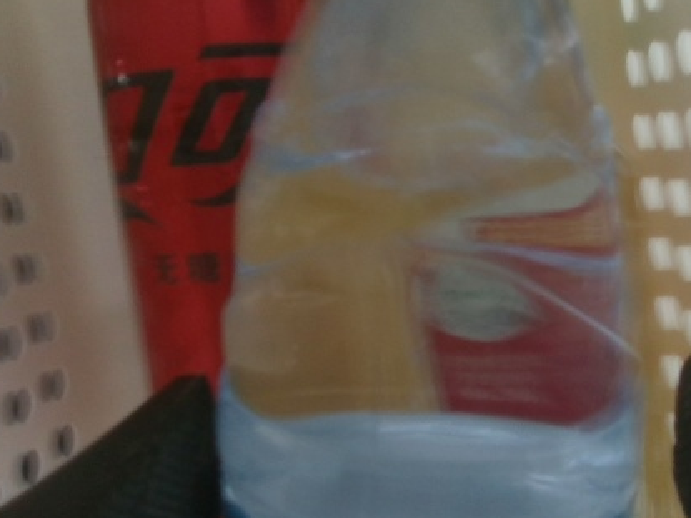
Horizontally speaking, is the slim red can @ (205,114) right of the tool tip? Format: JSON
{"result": false}
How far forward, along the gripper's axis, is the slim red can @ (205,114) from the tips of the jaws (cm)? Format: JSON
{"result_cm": 4.7}
